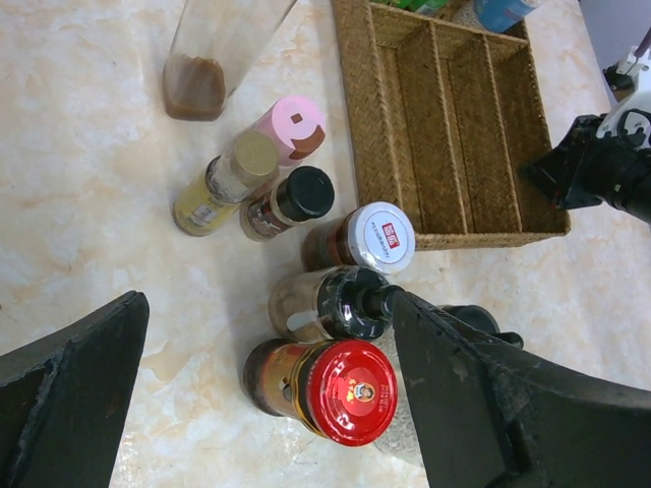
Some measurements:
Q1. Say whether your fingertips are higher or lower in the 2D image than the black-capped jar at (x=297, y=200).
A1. Lower

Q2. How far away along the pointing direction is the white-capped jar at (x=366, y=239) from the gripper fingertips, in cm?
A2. 15

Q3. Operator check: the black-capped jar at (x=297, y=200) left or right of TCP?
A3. right

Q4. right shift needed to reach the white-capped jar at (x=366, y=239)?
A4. Yep

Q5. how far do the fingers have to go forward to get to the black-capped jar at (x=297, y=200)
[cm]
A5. 15

